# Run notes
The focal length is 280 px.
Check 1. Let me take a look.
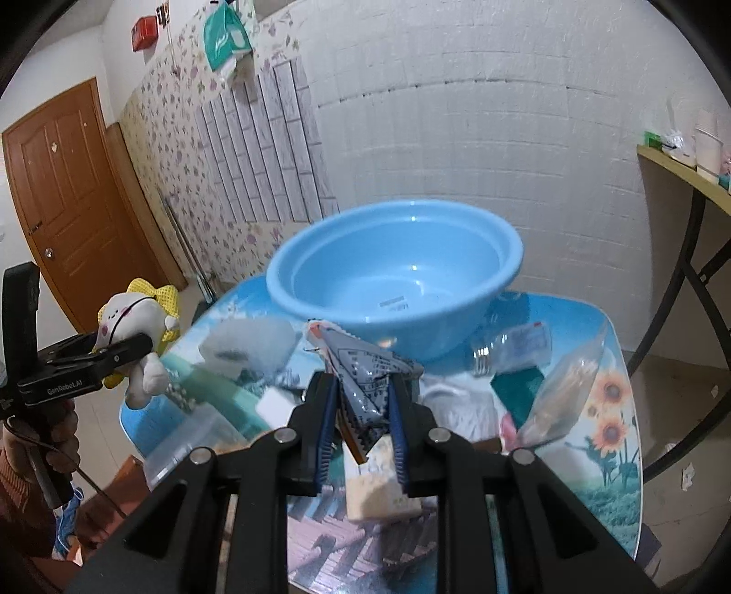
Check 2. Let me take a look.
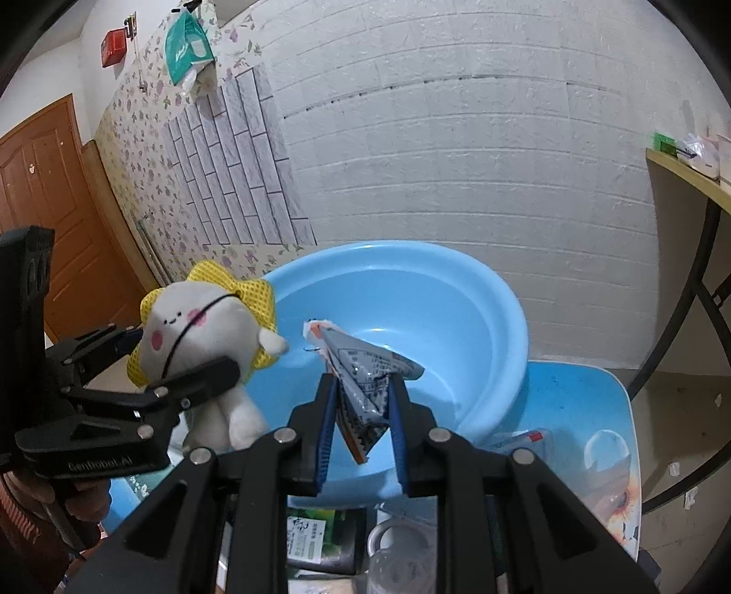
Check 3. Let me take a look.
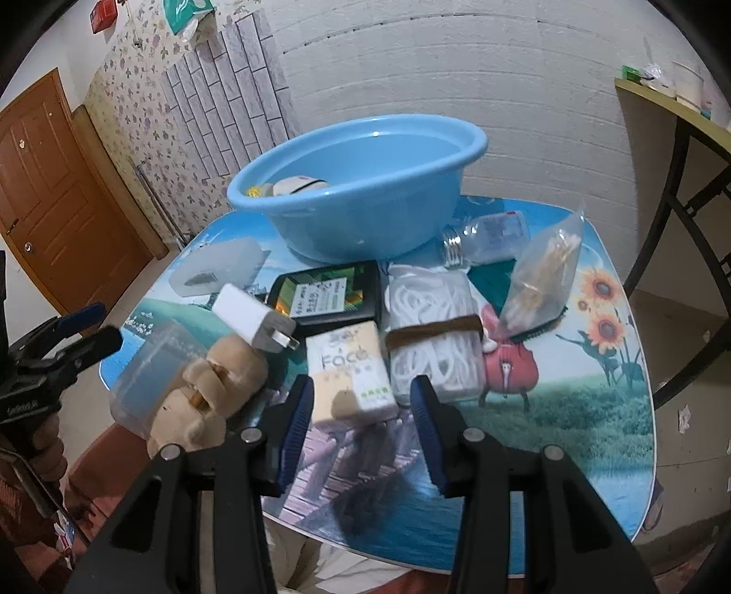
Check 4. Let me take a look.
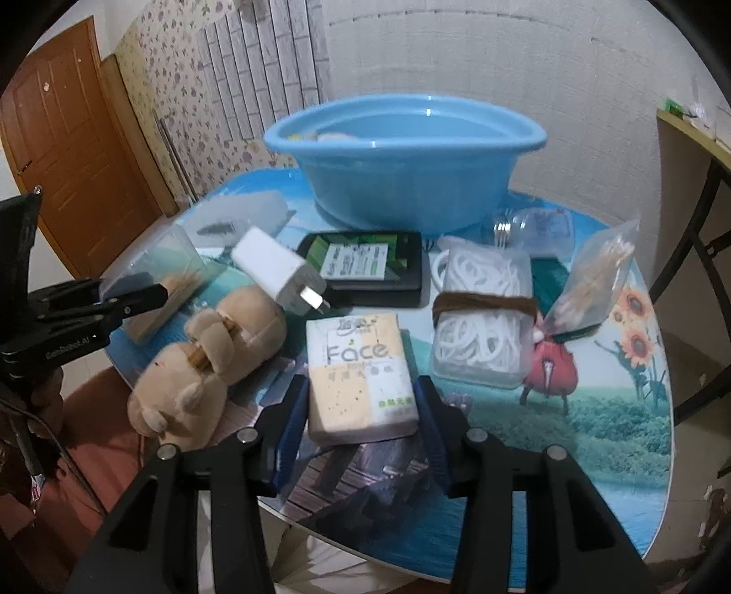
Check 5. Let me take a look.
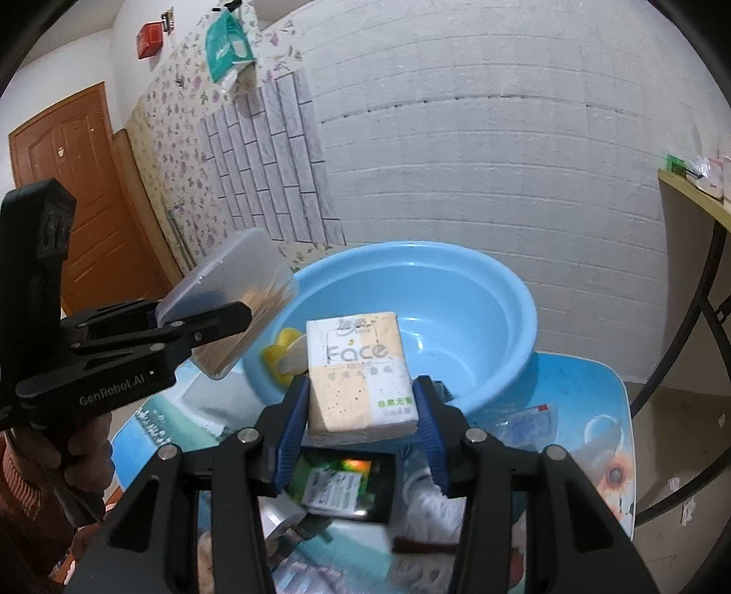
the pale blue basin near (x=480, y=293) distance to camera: 27.1cm
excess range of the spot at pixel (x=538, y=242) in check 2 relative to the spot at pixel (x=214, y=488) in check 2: 48.9cm
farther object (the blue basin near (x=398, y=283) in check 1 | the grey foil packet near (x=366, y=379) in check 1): The blue basin
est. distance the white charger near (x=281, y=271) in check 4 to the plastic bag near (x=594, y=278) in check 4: 16.8cm
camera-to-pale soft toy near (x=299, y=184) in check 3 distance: 22.7cm
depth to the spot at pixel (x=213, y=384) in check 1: 28.5cm
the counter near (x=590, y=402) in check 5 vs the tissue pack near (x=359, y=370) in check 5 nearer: The tissue pack
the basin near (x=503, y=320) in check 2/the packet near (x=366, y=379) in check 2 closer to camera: The packet
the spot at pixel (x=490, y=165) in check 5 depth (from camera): 52.6cm
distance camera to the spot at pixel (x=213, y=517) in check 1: 4.7cm
